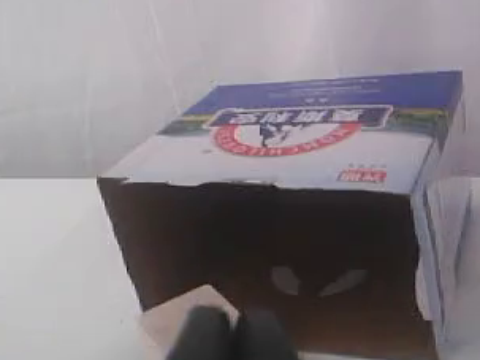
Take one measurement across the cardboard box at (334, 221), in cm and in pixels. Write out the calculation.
True span ≈ 28.5 cm
Edges: (116, 234), (467, 214)
Apparent span = √((467 - 116)² + (234 - 214)²) = 352 px
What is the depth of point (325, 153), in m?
0.558
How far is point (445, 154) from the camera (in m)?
0.581
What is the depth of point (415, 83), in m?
0.659
